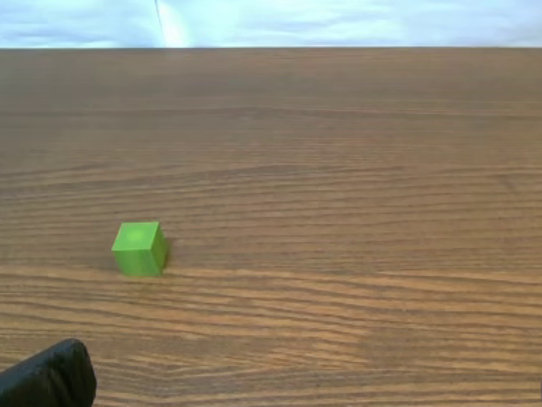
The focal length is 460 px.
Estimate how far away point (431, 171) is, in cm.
40.2
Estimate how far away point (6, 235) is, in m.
0.350
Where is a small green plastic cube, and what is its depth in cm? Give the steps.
Location: (141, 244)
Opposite edges: (113, 249), (166, 249)
Span in the image = 166 − 113 = 53 px
Real span ≈ 3.5 cm
Depth = focal length × real span / span in the image = 460 × 3.5 / 53 = 30.4 cm
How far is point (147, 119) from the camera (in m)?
0.473
